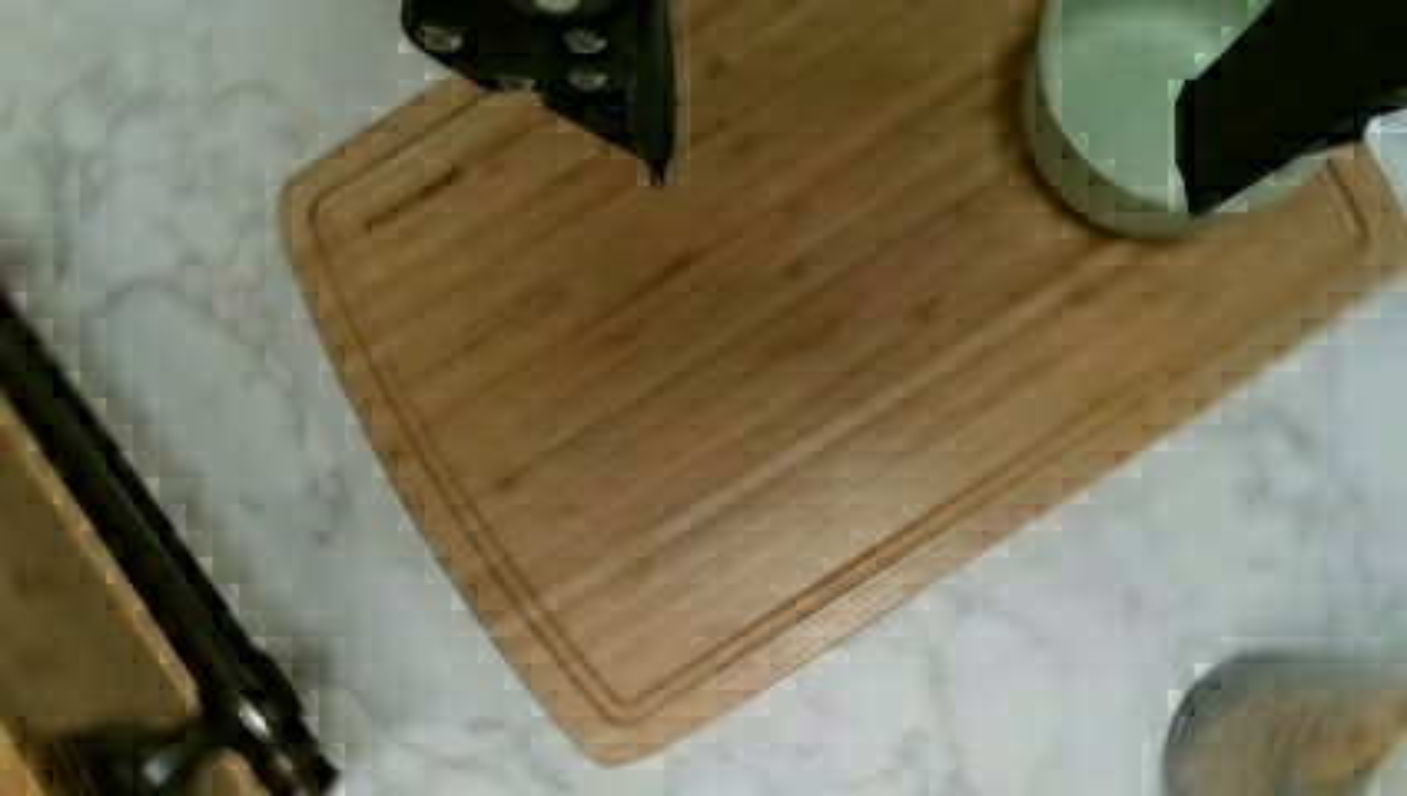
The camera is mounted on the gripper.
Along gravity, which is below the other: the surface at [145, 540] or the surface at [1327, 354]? the surface at [1327, 354]
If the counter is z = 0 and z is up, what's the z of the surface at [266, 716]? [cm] approx. 9.1 centimetres
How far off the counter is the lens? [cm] approx. 43.9 centimetres
